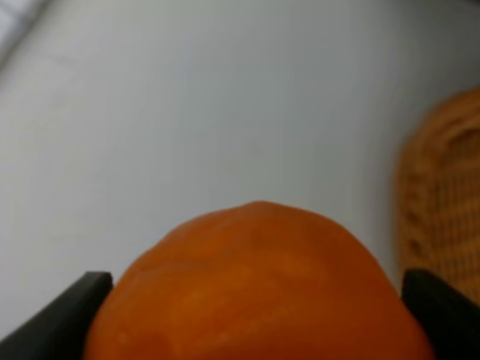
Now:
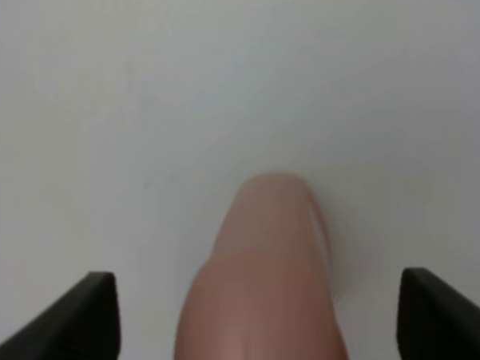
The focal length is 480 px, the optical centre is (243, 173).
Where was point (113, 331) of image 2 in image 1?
on the gripper
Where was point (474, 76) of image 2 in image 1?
[13, 279]
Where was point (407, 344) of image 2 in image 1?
on the gripper
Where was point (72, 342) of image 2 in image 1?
on the gripper
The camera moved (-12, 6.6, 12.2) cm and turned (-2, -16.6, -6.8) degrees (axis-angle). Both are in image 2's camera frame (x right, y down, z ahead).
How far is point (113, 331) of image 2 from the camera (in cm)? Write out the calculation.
In image 1: it moves with the camera, so can't triangulate
Depth ≈ 8.8 cm
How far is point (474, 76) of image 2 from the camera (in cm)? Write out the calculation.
In image 1: (13, 279)
Lens distortion: small
Corrected for the turn = (13, 279) rotated by (2, 16.6, 6.8) degrees = (159, 235)
Parallax in x = 159 - 474 = -315 px
Pixels from centre = 159 - 243 = -84 px
Depth = (focal length × move right - pixels from centre × move ahead) / parallax = (480 × (-12) - (-84) × 12.2) / (-315) = (-5760 - (-1024.8)) / (-315) = -4735.2 / (-315) = 15.0 cm
